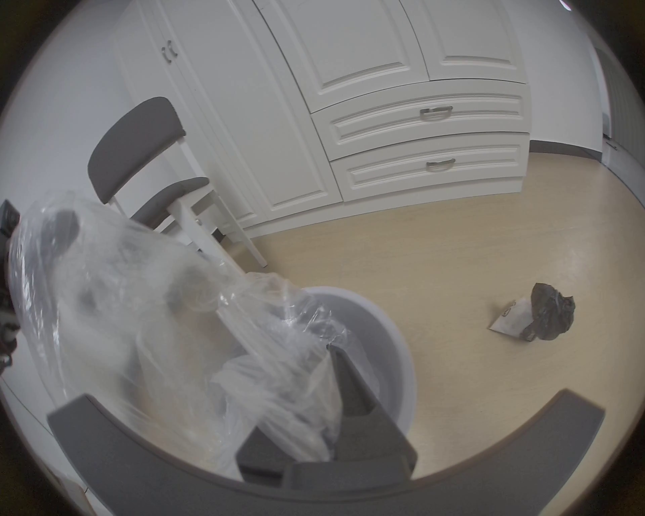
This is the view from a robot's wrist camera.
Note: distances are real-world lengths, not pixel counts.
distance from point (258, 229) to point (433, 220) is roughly 85.5 cm
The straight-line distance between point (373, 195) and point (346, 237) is 20.7 cm.
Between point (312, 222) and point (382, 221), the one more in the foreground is point (382, 221).
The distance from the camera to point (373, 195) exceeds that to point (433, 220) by 10.9 cm.
